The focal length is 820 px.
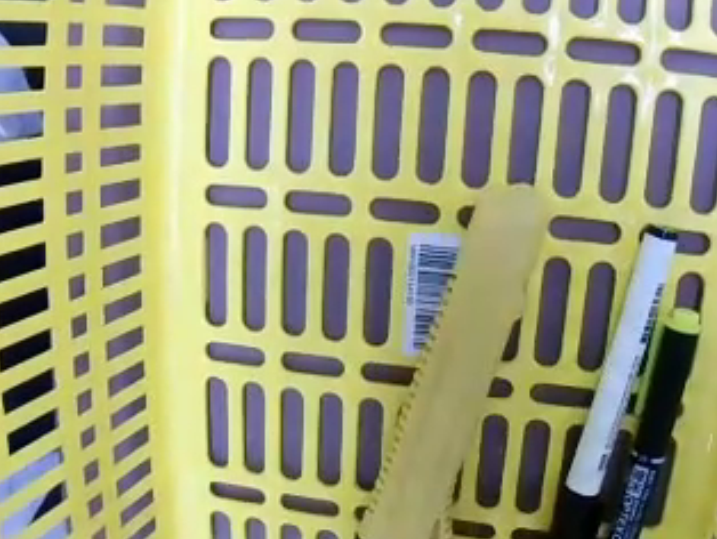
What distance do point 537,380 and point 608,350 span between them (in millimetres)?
25

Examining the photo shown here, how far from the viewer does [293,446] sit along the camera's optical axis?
0.945ft

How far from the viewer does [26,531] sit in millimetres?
223

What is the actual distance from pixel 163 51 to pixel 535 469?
0.186m

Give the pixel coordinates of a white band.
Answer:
[617, 400]

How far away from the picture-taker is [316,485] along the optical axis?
0.287 meters

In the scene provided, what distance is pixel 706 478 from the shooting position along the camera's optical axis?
0.249 metres

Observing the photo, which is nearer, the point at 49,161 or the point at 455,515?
the point at 49,161

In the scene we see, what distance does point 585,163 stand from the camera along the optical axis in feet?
0.789

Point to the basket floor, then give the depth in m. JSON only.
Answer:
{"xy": [316, 138], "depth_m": 0.257}

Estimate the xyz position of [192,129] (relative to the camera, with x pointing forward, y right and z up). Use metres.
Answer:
(0.267, -0.055, 0.047)

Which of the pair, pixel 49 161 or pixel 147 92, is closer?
pixel 49 161

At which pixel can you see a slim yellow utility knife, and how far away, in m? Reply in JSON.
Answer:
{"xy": [453, 389], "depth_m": 0.257}

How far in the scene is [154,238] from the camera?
27.3cm

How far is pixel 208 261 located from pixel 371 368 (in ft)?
0.217

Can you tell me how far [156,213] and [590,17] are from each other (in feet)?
0.497

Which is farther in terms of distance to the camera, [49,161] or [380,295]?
[380,295]

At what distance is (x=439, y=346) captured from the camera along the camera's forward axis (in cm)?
25.4

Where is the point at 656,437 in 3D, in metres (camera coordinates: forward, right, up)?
(0.244, 0.094, -0.052)

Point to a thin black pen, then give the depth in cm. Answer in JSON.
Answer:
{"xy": [654, 446], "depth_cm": 24.5}

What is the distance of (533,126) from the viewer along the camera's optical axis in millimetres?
243
